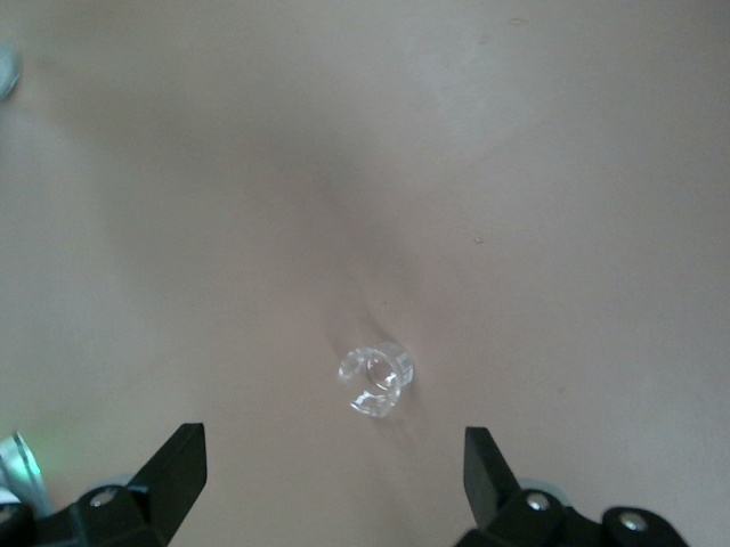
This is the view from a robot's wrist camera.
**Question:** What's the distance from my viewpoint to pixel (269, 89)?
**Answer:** 0.423 meters

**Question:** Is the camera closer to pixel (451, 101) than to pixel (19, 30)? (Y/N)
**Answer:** Y

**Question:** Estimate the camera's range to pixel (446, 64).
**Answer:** 0.370 meters

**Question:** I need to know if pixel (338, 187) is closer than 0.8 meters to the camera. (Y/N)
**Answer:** Y

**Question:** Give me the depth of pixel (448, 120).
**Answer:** 0.368 meters

